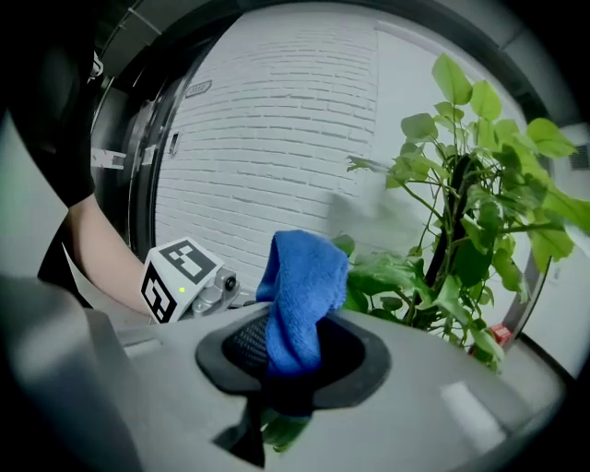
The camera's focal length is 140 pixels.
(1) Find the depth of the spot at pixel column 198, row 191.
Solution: 70.4 centimetres
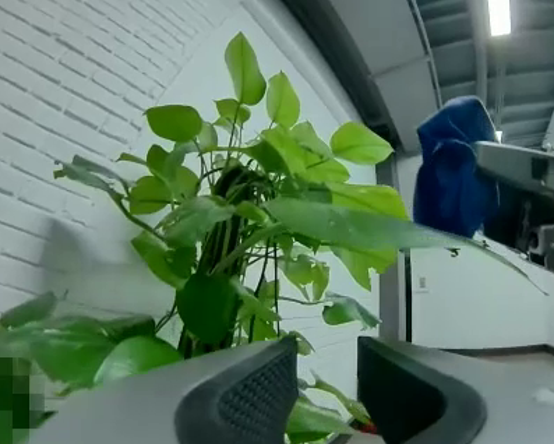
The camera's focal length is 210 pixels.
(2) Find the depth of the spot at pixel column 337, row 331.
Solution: 122.7 centimetres
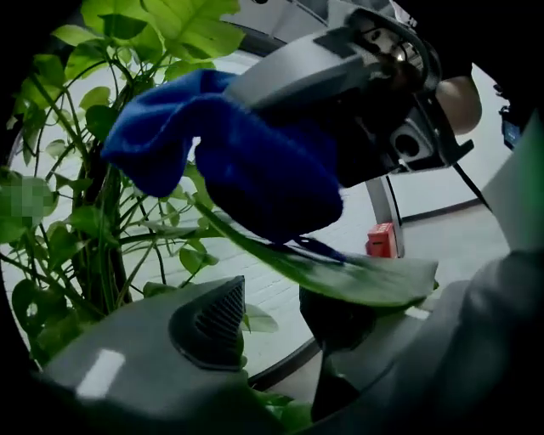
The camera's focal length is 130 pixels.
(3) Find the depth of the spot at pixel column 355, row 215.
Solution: 107.5 centimetres
